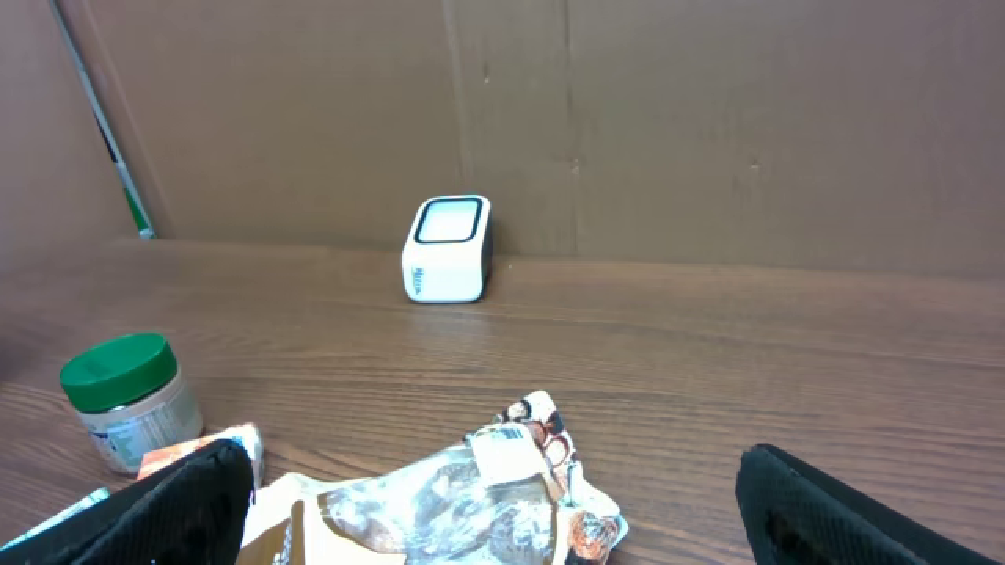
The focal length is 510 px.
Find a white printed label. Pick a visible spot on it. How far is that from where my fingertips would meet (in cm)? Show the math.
Where the fingertips would meet: pixel (496, 467), depth ≈ 9.5 cm
White printed label: pixel (507, 454), depth ≈ 30.9 cm
Ahead = object depth − fingertip depth = 30.9 − 9.5 = 21.4 cm
Right of the fingertips ≈ 0.6 cm
Down from the fingertips ≈ 7.1 cm
Total distance = √(ahead² + right² + down²) = √(21.4² + 0.6² + 7.1²) = 22.6 cm
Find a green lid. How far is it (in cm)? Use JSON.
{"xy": [127, 368], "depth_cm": 34.4}
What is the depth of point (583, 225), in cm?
63.2
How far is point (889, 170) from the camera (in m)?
0.49
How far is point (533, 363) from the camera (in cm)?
44.6
